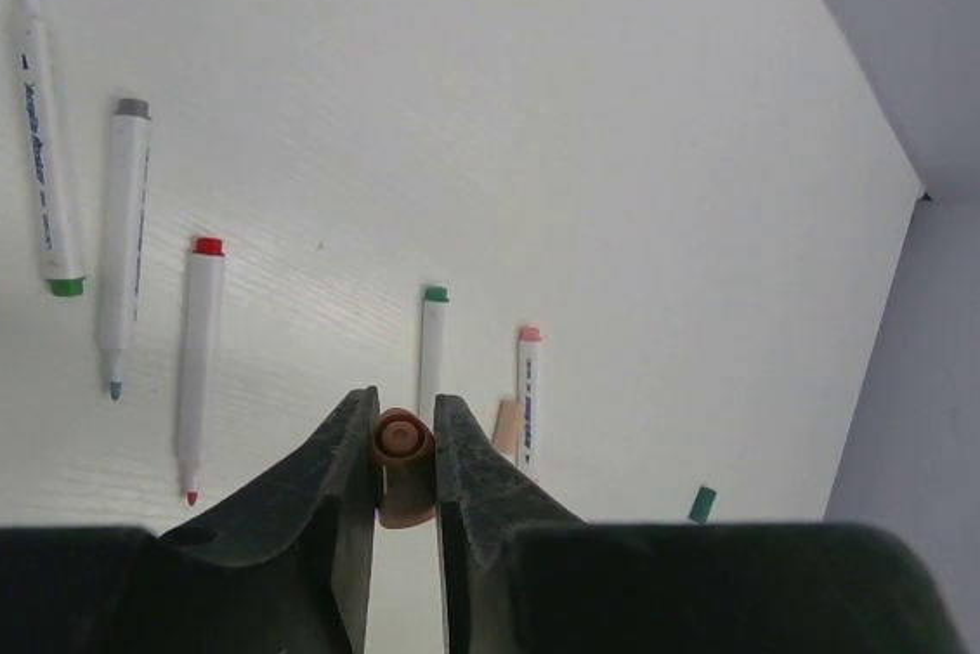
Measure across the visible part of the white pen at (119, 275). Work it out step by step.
True span ≈ 11.2 cm
Edge pixels: (111, 397), (132, 100)
Span in the image = √((132 − 111)² + (397 − 100)²) = 298 px
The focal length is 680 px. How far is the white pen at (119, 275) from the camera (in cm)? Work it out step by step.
Distance = focal length × true span / span in the image = 680 × 11.2 / 298 = 25.6 cm
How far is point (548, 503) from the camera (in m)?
0.09
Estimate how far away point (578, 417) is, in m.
0.44
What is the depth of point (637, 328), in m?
0.47
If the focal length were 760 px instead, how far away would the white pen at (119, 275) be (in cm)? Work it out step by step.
Distance = focal length × true span / span in the image = 760 × 11.2 / 298 = 28.6 cm
